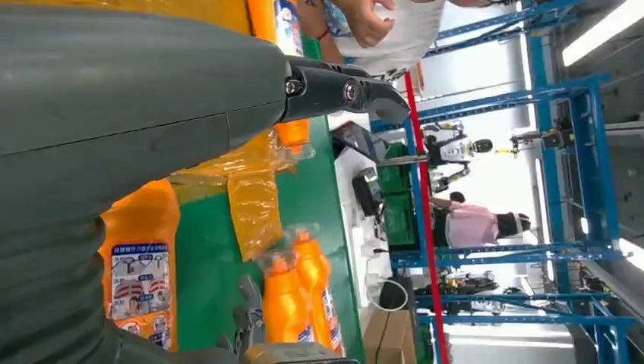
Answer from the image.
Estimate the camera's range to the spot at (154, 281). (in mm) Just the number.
289
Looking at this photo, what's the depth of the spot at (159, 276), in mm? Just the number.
295
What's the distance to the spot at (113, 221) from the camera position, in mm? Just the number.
263
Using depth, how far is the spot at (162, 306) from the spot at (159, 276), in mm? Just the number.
28
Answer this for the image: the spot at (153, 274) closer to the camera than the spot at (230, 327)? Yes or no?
yes
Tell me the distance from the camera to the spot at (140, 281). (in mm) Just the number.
277
